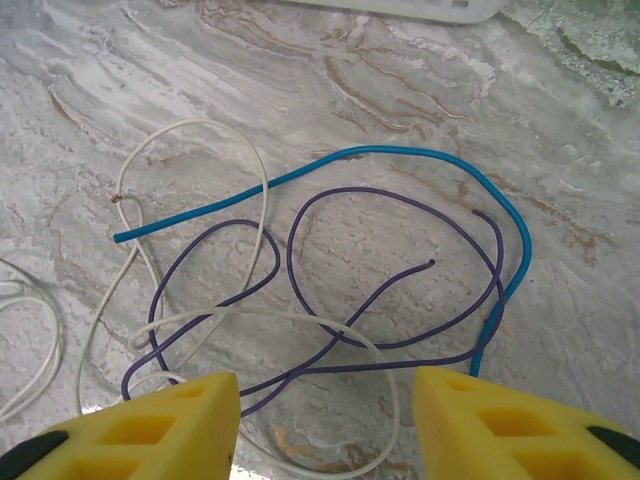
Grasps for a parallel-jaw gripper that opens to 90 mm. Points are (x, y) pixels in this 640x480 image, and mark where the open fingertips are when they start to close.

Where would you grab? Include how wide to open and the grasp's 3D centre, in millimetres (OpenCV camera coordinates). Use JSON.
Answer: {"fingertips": [[437, 271], [501, 347]], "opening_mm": 35, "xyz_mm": [55, 25, 145]}

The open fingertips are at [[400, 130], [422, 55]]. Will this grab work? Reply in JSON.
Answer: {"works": false, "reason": "misses"}

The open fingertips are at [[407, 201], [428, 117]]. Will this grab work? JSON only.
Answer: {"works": true}

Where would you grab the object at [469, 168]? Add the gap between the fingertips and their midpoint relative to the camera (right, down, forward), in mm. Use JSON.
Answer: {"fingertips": [[410, 187], [426, 130]], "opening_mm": 27, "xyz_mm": [40, -34, 160]}

